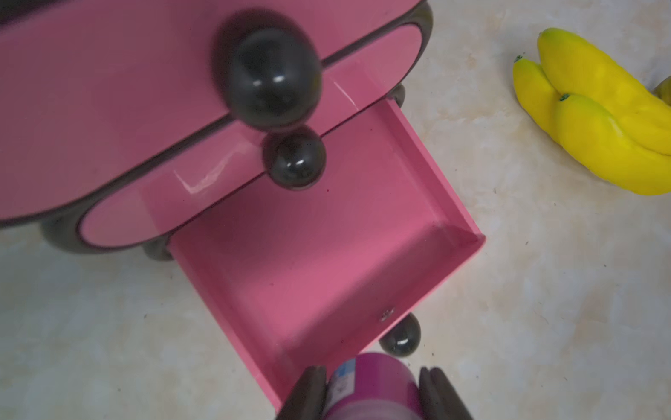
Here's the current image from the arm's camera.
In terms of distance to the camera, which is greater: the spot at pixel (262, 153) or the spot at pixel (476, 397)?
spot at pixel (476, 397)
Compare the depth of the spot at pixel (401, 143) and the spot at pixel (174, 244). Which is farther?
spot at pixel (401, 143)
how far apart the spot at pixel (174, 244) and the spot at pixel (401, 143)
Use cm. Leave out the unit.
16.0
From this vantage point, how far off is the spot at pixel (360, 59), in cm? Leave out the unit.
11.7
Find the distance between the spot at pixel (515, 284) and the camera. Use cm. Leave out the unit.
21.8
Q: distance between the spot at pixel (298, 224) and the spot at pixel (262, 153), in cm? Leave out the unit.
8.6
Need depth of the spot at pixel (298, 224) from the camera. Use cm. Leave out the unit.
21.4
